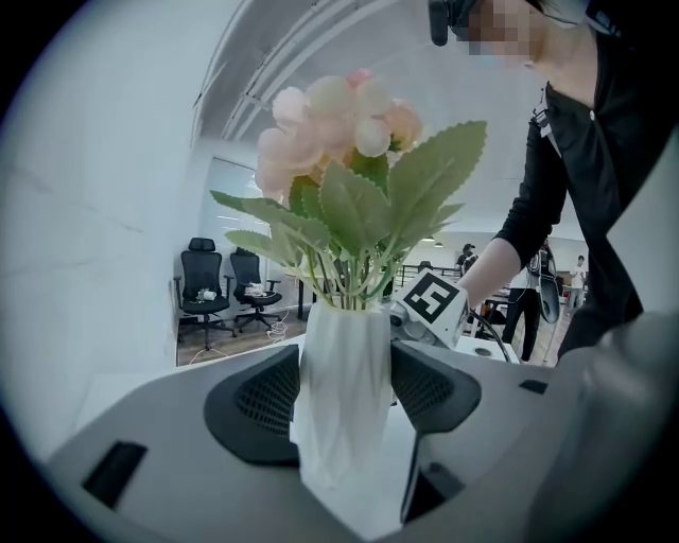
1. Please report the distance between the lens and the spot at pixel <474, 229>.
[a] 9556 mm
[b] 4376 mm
[b]
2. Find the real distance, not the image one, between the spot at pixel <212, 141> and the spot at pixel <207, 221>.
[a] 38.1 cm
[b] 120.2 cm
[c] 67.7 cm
[b]
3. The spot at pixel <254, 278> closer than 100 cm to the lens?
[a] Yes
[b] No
[b]
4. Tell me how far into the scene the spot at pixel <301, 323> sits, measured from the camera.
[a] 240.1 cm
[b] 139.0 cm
[a]
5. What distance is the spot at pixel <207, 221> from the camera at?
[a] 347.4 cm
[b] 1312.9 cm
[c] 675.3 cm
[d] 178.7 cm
[d]
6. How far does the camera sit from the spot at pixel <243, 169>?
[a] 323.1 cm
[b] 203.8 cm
[b]
